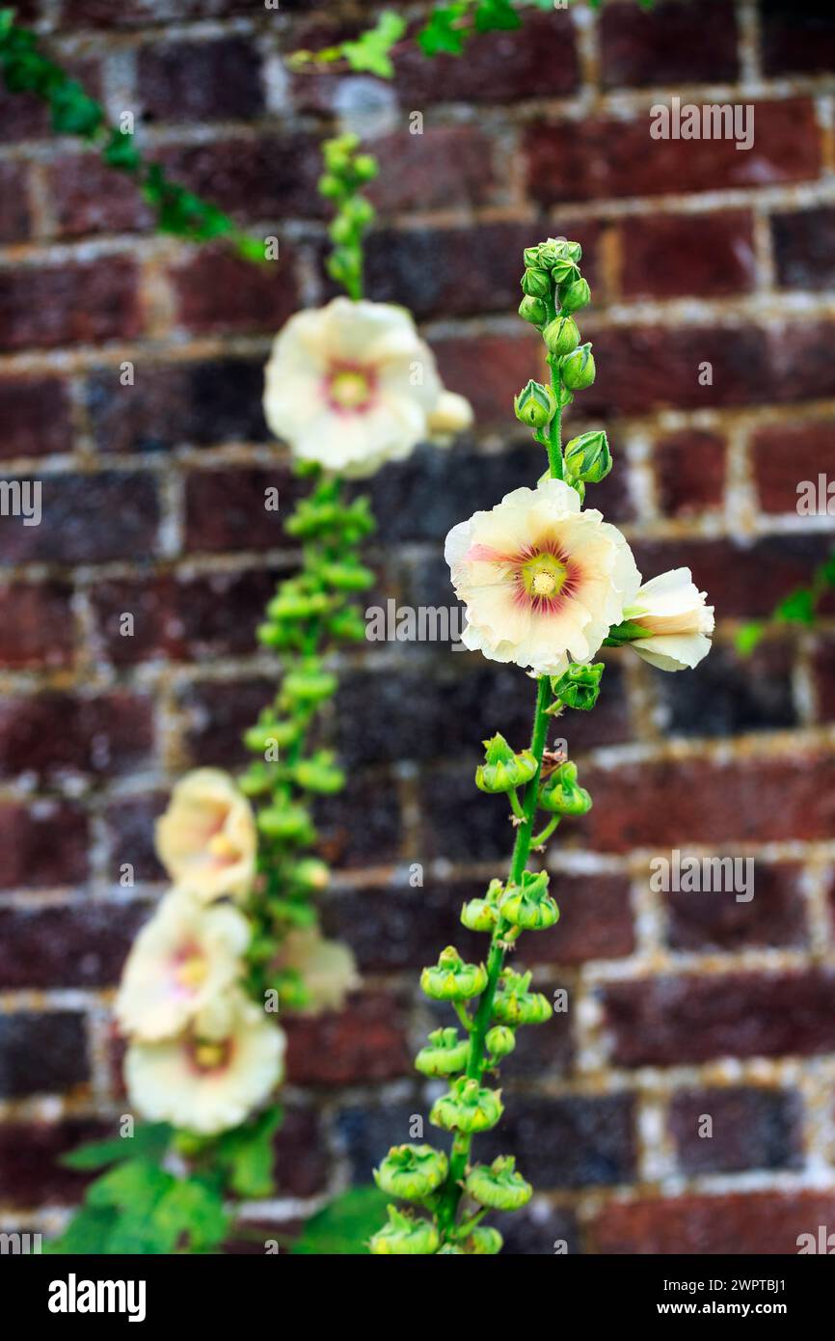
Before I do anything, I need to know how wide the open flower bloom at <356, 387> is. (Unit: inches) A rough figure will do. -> 5 inches
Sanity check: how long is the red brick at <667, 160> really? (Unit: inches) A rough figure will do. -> 8 inches
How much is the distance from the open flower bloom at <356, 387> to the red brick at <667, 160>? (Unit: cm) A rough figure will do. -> 31 centimeters
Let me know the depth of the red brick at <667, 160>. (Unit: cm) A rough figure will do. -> 136 centimeters
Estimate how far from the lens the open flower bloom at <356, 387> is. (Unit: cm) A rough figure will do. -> 126 centimeters
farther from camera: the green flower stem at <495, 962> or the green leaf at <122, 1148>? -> the green leaf
